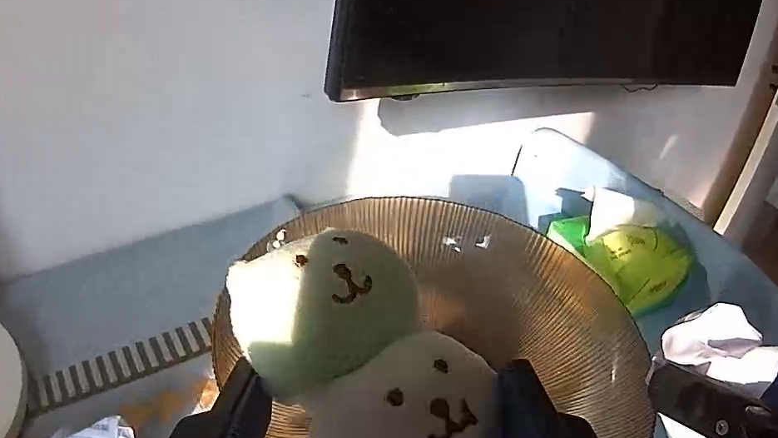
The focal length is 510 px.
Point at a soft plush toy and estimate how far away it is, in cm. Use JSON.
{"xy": [323, 303], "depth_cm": 11.0}
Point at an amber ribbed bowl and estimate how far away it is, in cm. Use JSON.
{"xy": [498, 287], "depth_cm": 38.2}
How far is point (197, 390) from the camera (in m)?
0.303
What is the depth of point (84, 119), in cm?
31.0
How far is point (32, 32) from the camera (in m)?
0.252
